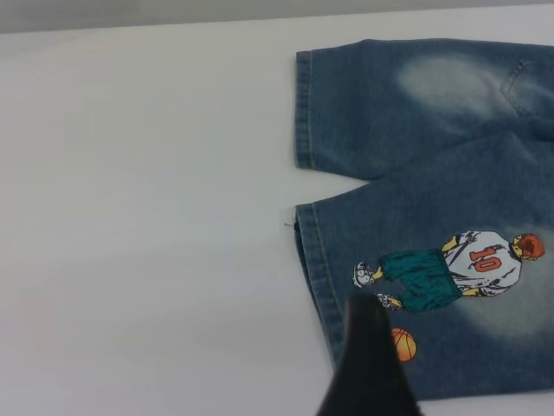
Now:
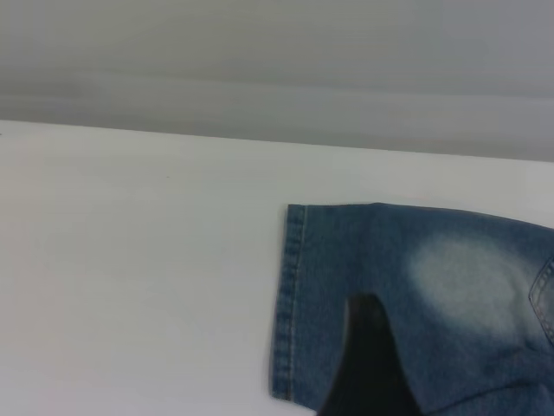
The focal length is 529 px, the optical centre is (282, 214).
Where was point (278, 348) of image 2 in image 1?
[299, 138]
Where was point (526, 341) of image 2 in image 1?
[497, 113]
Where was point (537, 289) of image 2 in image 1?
[507, 84]
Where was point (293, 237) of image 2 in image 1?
[302, 72]
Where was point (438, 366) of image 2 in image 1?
[425, 134]
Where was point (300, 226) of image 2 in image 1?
[308, 65]
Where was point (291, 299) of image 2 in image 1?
[306, 110]
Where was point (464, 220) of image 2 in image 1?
[441, 45]
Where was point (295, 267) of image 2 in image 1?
[307, 91]
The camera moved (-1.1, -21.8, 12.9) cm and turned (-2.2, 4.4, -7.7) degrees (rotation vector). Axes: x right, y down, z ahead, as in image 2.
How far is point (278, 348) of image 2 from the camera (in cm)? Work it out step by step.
Match in image 1: (299, 138)
Lens distortion: small
Without the rotation = (299, 138) rotated by (2.2, -4.4, 7.7) degrees = (270, 117)
Shift in y = 117 - 348 = -231 px
Pixels from centre = 117 - 214 = -97 px
Depth = (focal length · move down - pixels from centre · move ahead) / shift = (529 · (-21.8) - (-97) · 12.9) / (-231) = (-11532.2 - (-1251.3)) / (-231) = -10280.9 / (-231) = 44.5 cm
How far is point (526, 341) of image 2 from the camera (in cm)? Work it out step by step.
Match in image 1: (497, 113)
Lens distortion: small
Without the rotation = (497, 113) rotated by (2.2, -4.4, 7.7) degrees = (465, 122)
Shift in y = 122 - 341 = -219 px
Pixels from centre = 122 - 214 = -92 px
Depth = (focal length · move down - pixels from centre · move ahead) / shift = (529 · (-21.8) - (-92) · 12.9) / (-219) = (-11532.2 - (-1186.8)) / (-219) = -10345.4 / (-219) = 47.2 cm
